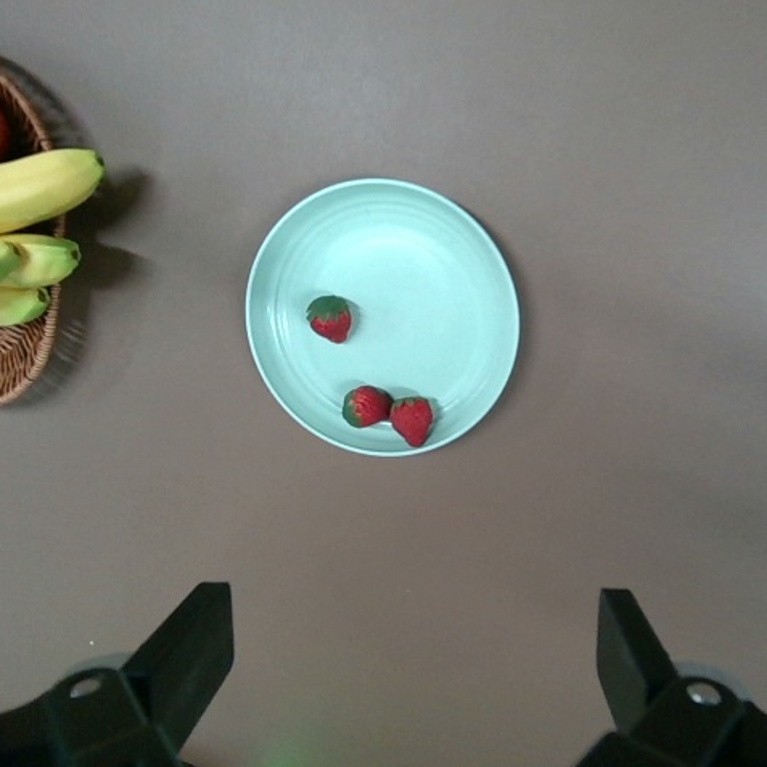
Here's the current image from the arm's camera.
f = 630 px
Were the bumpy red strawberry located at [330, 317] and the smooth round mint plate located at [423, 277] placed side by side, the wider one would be the smooth round mint plate.
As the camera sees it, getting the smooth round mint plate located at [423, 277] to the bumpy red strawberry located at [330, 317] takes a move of 2.6 inches to the left, 1.2 inches down and 0.4 inches back.
